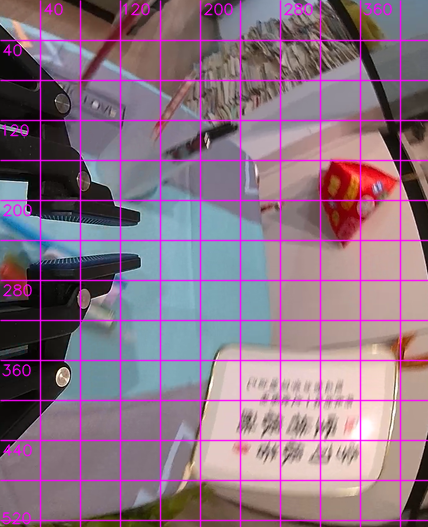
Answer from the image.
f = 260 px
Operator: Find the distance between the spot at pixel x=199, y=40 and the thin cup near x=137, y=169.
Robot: Approx. 91.4 in
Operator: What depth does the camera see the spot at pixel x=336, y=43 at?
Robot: Approx. 26.2 in
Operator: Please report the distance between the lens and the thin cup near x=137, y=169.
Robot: Approx. 8.5 in
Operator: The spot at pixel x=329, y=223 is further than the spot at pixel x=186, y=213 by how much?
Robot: Approx. 10.0 in
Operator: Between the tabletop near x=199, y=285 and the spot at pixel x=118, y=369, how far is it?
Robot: Approx. 5.9 in
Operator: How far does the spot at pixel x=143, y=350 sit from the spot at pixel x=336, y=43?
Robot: Approx. 48.0 in
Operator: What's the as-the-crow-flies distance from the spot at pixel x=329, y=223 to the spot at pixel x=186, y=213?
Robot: Approx. 16.4 in
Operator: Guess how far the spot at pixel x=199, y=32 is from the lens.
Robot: Approx. 65.3 in
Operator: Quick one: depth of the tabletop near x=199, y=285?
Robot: Approx. 12.9 in
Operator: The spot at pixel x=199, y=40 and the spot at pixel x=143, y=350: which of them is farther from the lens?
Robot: The spot at pixel x=199, y=40
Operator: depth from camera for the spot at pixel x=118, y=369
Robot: Approx. 8.8 in
